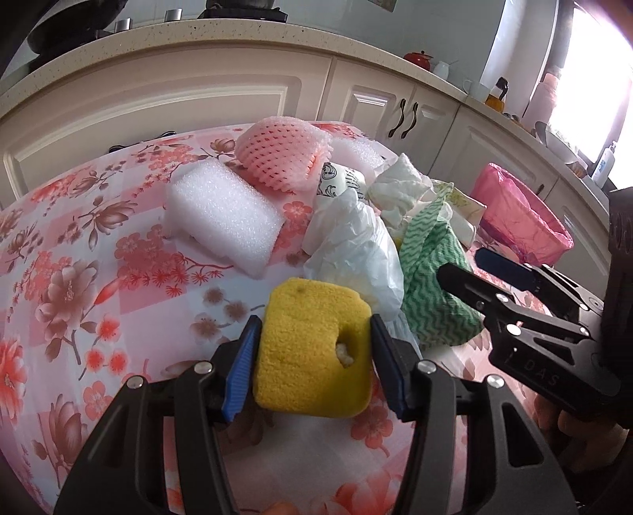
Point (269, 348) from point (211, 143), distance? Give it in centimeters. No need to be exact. 33cm
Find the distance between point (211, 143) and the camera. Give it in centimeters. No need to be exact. 31cm
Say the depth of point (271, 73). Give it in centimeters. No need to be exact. 34cm
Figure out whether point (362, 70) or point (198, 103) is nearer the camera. point (198, 103)
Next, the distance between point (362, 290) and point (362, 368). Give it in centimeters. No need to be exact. 5cm
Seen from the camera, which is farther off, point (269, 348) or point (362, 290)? point (362, 290)
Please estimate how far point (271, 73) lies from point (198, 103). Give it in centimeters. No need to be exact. 14cm
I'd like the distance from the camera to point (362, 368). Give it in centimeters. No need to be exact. 10cm
